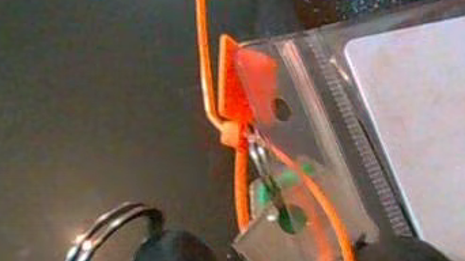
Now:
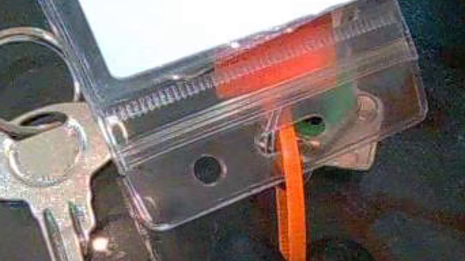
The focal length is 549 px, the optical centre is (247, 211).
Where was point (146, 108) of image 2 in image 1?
moved
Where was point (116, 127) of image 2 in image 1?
moved
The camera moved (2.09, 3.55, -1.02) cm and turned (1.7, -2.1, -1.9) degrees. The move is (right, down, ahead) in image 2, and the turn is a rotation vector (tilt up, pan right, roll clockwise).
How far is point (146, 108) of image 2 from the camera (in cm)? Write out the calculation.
In image 1: it moved, so can't triangulate
Depth ~ 10.2 cm
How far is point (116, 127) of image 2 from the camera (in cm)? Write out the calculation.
In image 1: it moved, so can't triangulate
Depth ~ 10.1 cm
